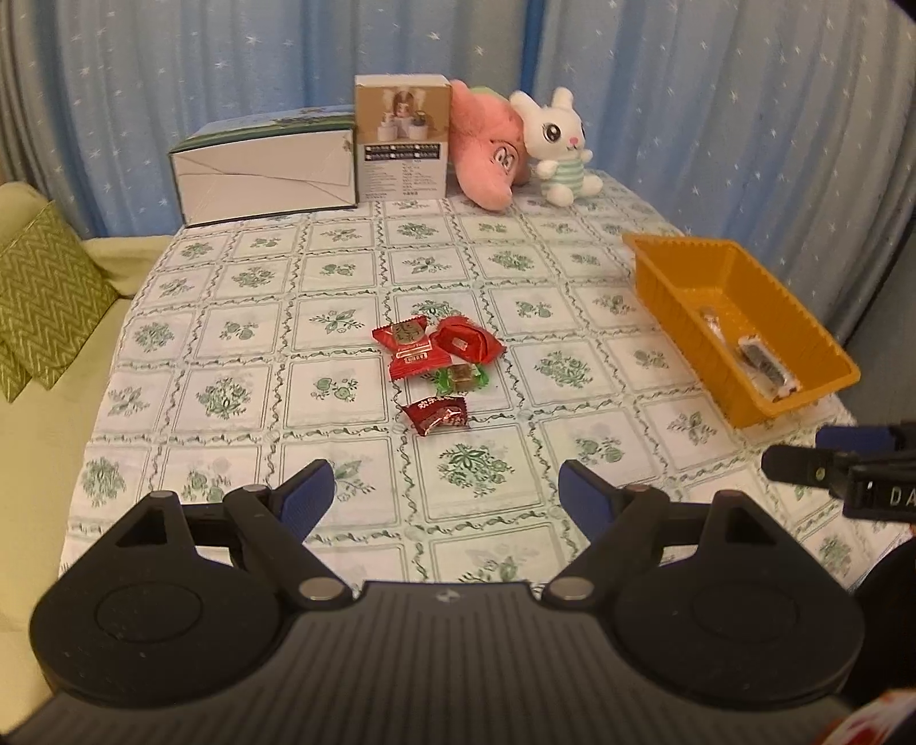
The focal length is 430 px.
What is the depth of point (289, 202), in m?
0.55
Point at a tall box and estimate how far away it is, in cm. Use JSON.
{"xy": [402, 112], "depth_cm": 51.6}
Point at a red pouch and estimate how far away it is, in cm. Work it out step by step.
Position in the image: (456, 334)
Edge pixels: (438, 323), (495, 358)
Span in pixels = sqrt((495 - 438)**2 + (358 - 323)**2) = 67 px
Actual span ~ 5.7 cm
Distance = focal length * actual span / span in pixels = 430 * 5.7 / 67 = 36.6 cm
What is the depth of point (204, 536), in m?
0.09
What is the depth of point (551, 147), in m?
0.56
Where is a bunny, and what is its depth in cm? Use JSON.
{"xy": [555, 138], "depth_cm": 55.4}
